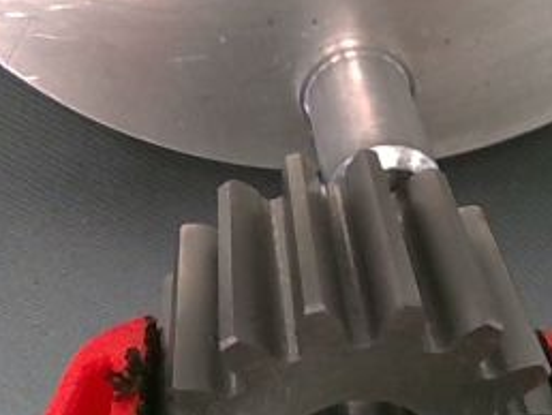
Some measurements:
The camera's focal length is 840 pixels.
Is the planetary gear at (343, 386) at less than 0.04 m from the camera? no
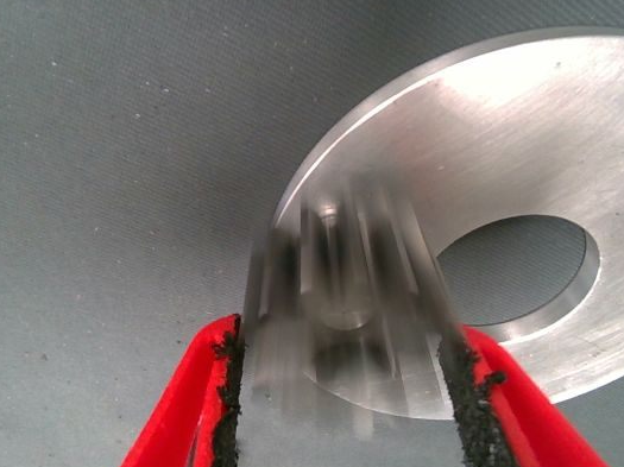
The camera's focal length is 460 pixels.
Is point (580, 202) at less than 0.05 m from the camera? no
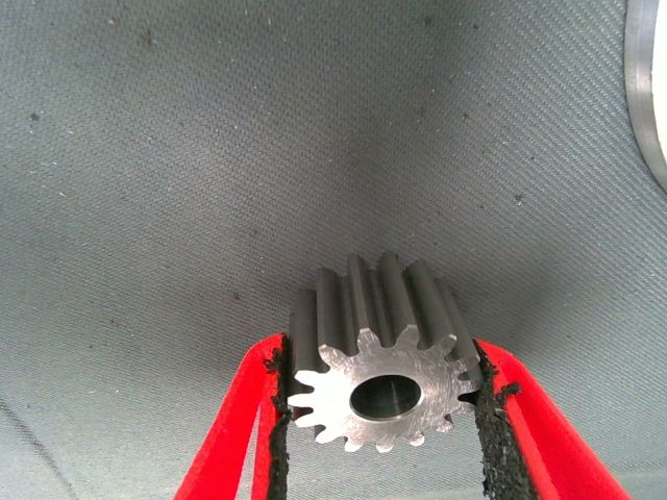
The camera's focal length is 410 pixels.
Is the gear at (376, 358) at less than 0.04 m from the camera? no
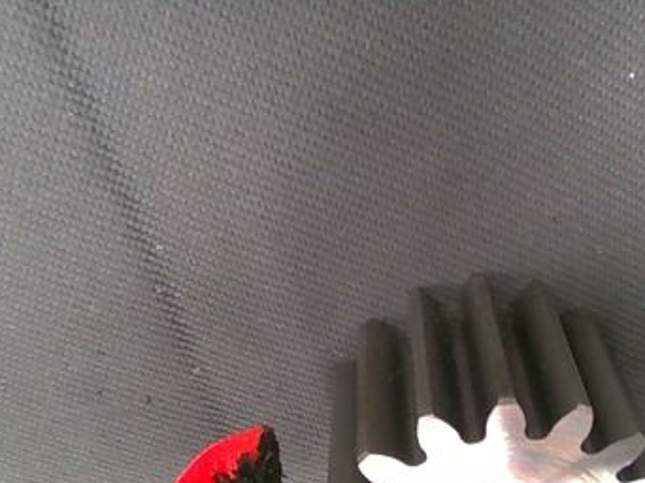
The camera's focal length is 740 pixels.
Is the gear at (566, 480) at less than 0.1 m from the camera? yes
